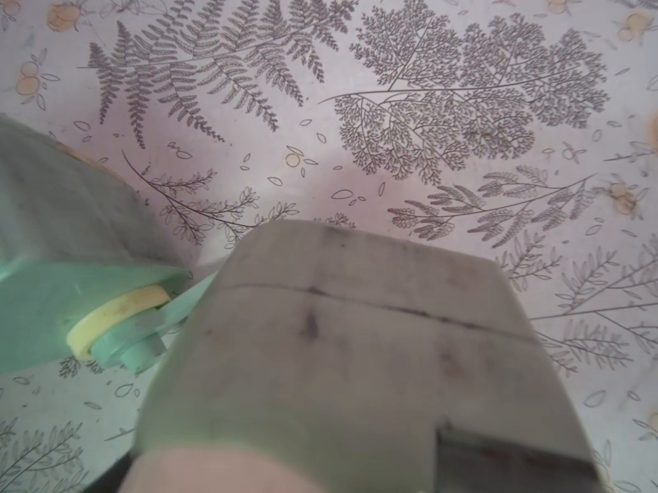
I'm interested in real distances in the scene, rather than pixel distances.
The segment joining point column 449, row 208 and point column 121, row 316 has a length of 0.151 m.
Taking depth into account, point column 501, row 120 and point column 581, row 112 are 0.047 m apart.
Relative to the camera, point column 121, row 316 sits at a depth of 0.103 m.
